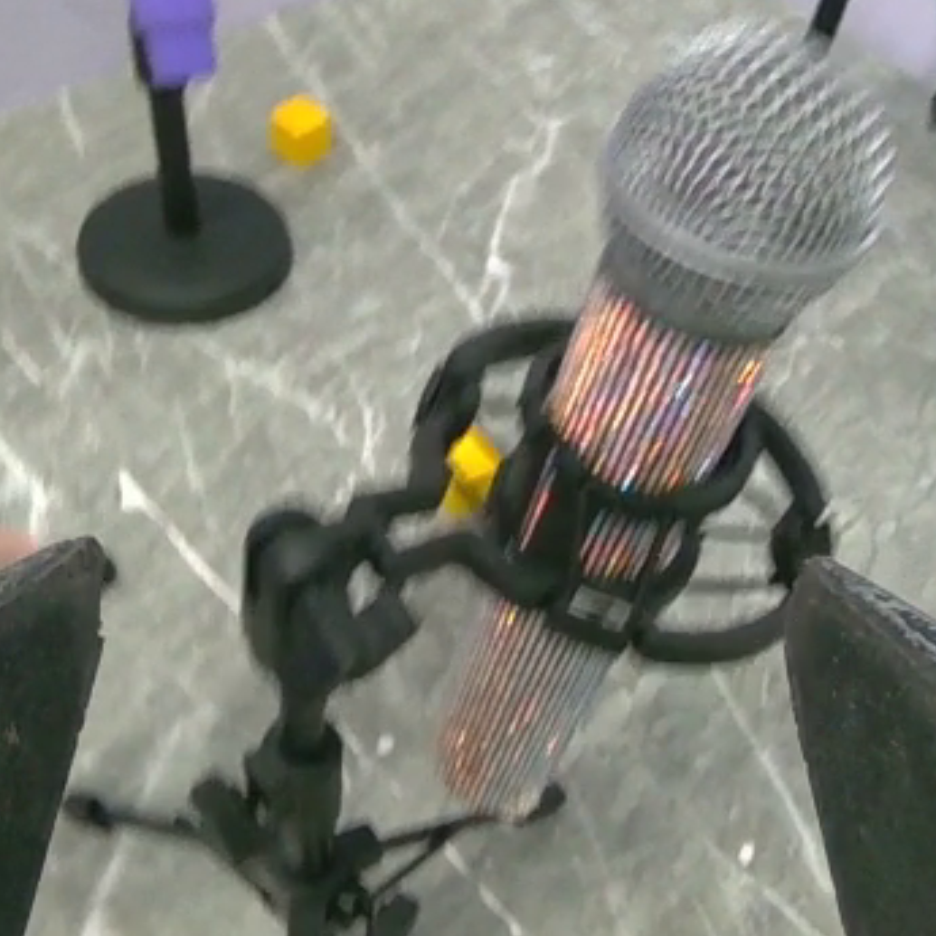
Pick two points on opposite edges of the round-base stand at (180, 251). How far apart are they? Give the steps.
Physical size: about 10.6 cm
Edges: (80, 261), (291, 240)
Size in the image = sqrt((291 - 80)^2 + (261 - 240)^2) = 212 px
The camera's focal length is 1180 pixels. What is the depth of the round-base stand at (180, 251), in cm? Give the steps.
Depth = focal length * physical size / size in the image = 1180 * 10.6 / 212 = 59.0 cm
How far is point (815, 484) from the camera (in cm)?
26.5
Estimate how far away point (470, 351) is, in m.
0.27
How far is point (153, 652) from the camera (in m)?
0.47
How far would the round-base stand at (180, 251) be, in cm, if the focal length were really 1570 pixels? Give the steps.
Depth = focal length * physical size / size in the image = 1570 * 10.6 / 212 = 78.5 cm
